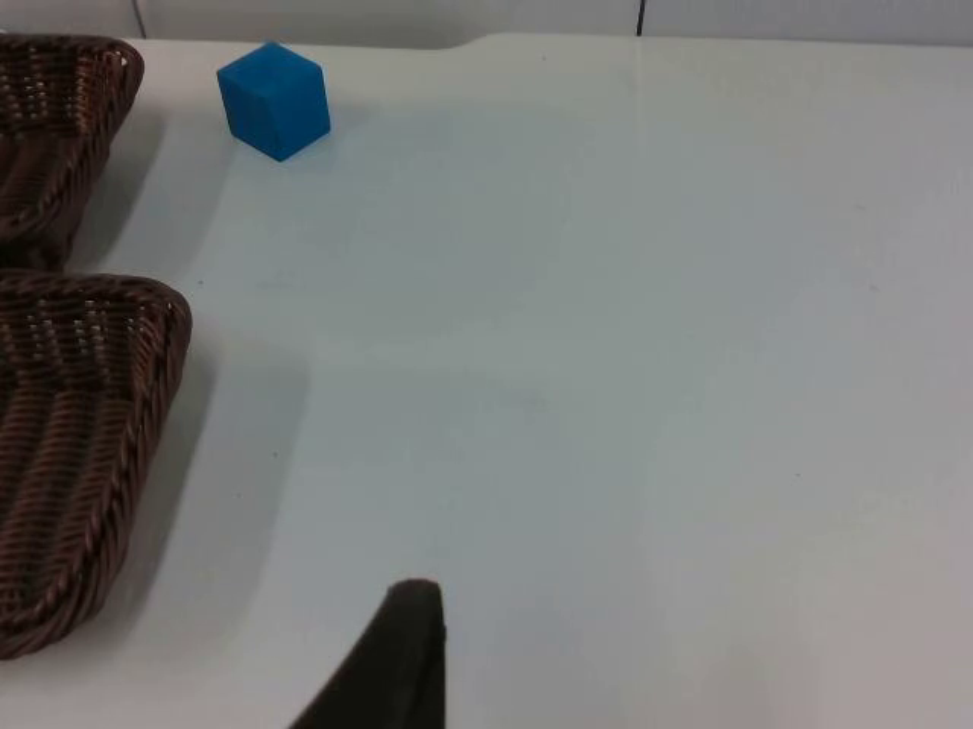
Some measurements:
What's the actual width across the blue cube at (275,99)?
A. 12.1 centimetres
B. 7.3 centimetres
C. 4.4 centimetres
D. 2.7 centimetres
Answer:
B
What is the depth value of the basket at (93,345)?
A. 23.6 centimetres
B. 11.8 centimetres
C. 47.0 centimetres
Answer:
C
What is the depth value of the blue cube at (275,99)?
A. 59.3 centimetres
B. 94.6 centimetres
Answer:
A
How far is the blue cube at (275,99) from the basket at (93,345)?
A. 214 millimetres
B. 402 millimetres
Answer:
A
